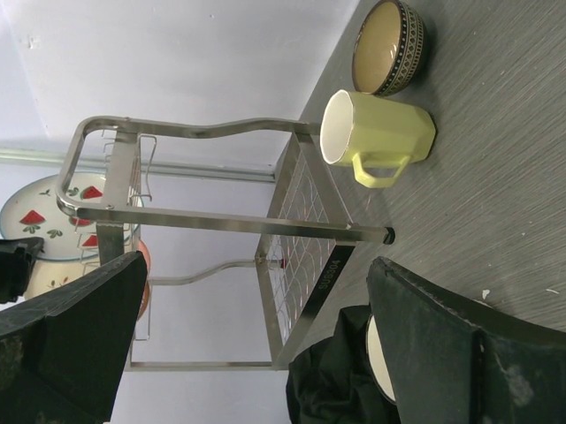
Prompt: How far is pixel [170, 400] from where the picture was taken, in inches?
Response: 32.3 in

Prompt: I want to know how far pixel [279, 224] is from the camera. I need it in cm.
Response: 46.1 cm

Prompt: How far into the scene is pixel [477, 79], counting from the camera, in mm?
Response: 386 mm

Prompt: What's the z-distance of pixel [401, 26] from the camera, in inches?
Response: 16.3 in

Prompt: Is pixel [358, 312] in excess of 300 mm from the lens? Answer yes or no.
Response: Yes

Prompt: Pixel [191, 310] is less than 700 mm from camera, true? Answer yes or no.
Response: No

